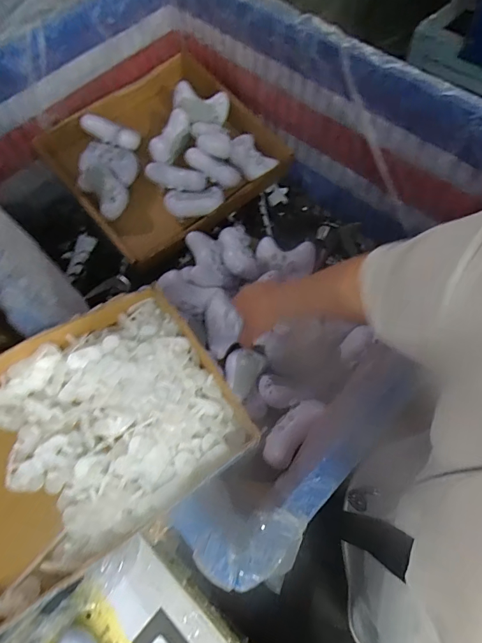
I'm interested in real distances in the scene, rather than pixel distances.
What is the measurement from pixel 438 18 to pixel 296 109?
54.6 centimetres

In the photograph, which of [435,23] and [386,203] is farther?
[435,23]

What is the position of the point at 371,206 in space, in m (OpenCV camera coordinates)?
(0.252, -0.222, 0.733)

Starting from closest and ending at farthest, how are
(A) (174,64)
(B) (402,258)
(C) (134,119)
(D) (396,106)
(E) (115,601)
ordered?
(B) (402,258) → (E) (115,601) → (D) (396,106) → (A) (174,64) → (C) (134,119)

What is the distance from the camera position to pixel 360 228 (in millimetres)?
777

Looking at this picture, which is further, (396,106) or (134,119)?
(134,119)

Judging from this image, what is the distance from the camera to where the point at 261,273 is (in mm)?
690

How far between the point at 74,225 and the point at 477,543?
0.88m

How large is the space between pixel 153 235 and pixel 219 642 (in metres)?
0.63

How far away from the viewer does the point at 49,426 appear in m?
0.33

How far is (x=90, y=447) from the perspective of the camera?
321 millimetres

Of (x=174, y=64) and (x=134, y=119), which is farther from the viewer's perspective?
(x=134, y=119)

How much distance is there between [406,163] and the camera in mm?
623

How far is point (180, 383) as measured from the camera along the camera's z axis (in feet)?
1.11

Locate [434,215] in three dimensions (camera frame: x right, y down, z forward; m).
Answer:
(0.328, -0.179, 0.642)

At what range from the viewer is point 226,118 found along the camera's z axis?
30.80 inches

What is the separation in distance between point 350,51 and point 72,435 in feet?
2.12

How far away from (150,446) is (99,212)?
0.53 m

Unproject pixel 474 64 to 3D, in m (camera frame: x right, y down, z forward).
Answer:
(0.569, -0.626, 0.924)

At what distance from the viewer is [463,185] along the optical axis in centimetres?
57.2

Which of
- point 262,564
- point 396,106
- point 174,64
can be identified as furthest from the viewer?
point 174,64

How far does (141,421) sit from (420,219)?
593 millimetres

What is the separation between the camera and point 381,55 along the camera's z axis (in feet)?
1.83
